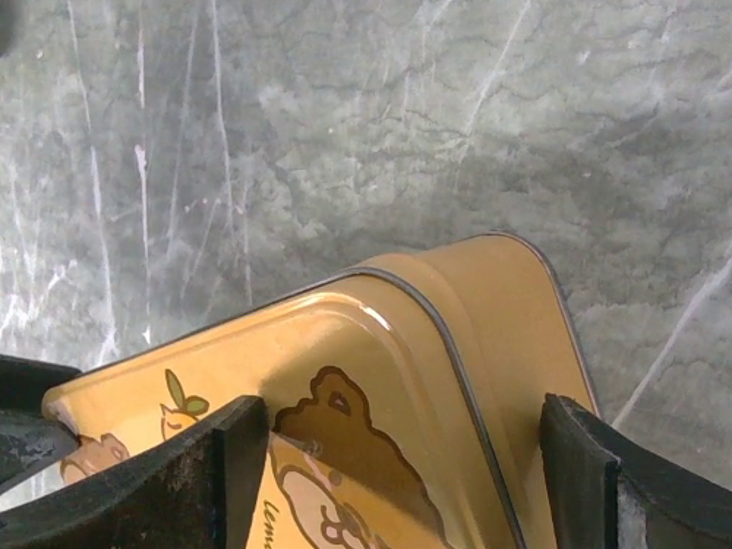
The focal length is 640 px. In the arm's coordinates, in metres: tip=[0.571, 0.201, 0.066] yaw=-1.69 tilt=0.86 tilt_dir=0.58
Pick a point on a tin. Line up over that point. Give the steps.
Tin: at (406, 359)
Going straight down, the gripper lands at: (404, 407)
Offset right in the image ~ 0.016 m
Offset up in the image ~ 0.020 m
Image right, in the arm's axes = (cos(yaw), sin(yaw)) = (cos(-1.69), sin(-1.69)) = (-0.119, -0.993)
Image up, in the arm's axes = (-sin(yaw), cos(yaw)) = (0.993, -0.119)
Move = offset right * image right + offset up * image up = 0.016 * (-0.119, -0.993) + 0.020 * (0.993, -0.119) = (0.018, -0.018) m
Goal = tip + move = (0.571, 0.201) + (0.018, -0.018) = (0.589, 0.183) m
Length of the move = sqrt(0.018**2 + (-0.018)**2) = 0.025 m
Already lined up (within 0.02 m)? 0.025 >= 0.02, so no
